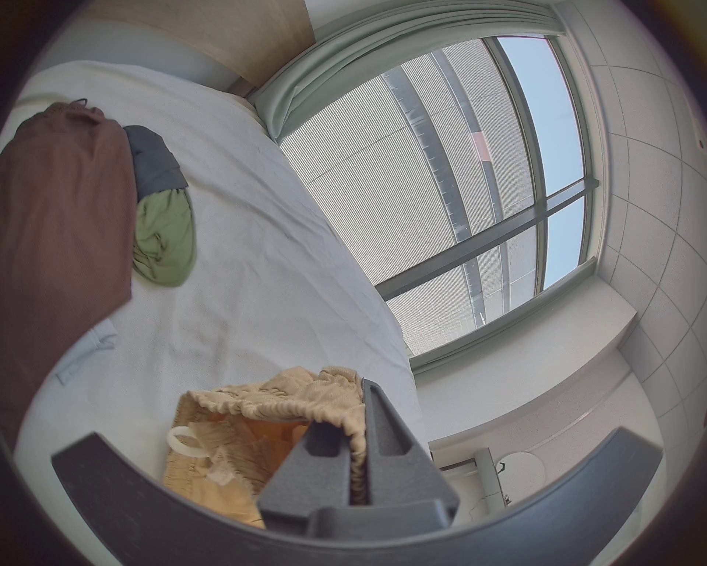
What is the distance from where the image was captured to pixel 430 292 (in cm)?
152.8

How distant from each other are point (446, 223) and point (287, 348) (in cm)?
139.3

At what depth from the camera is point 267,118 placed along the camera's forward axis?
2.336ft

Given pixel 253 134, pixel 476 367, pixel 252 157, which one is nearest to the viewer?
pixel 252 157

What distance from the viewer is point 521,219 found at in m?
1.203

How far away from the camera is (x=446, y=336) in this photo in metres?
1.851

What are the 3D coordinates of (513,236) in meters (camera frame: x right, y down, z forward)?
(1.281, -0.378, 1.217)

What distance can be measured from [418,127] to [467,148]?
373 millimetres

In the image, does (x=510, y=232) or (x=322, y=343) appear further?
(x=510, y=232)

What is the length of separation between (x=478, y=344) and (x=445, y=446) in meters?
1.206

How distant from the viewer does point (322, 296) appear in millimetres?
582

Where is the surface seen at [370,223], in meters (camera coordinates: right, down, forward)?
(0.121, -0.410, 1.277)

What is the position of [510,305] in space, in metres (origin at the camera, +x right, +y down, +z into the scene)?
(1.705, 0.240, 1.691)

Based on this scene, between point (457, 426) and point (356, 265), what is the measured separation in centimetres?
174.6

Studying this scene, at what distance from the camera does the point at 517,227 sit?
118.2 centimetres

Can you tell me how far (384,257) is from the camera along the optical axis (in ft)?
4.746

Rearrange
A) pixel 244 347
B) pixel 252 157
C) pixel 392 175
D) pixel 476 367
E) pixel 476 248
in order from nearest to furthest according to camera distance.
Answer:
pixel 244 347, pixel 252 157, pixel 392 175, pixel 476 248, pixel 476 367

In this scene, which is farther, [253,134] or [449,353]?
[449,353]

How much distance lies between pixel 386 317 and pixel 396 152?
107.0 cm

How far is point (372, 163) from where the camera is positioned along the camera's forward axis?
1.035m

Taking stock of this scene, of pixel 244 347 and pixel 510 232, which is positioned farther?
pixel 510 232

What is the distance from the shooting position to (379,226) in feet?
4.239

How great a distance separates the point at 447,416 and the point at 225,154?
2.327 m
